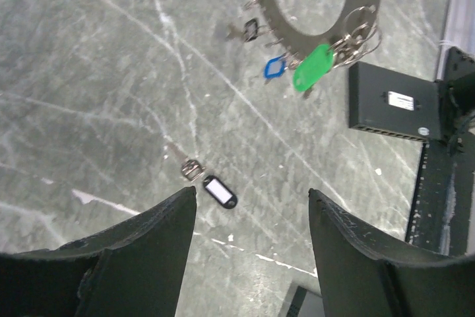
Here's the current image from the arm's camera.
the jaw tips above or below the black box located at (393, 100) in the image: Below
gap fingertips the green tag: 12.3 cm
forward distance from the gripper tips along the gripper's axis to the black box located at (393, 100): 26.6 cm
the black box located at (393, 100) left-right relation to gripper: Right
